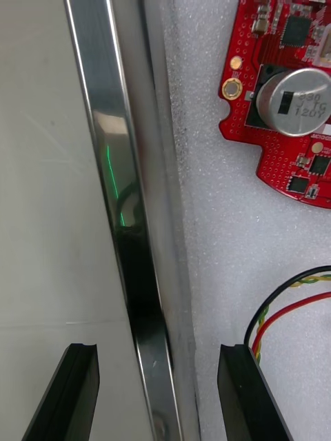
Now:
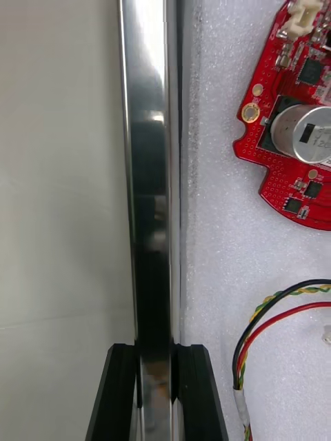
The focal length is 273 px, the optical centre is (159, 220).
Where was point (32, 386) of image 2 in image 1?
[102, 384]
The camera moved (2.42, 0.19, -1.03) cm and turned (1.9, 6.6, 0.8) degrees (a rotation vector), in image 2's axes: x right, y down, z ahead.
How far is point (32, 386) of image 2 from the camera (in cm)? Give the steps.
Match in image 1: (102, 384)
Lens distortion: too large to triangulate
Estimated depth ~ 14.5 cm
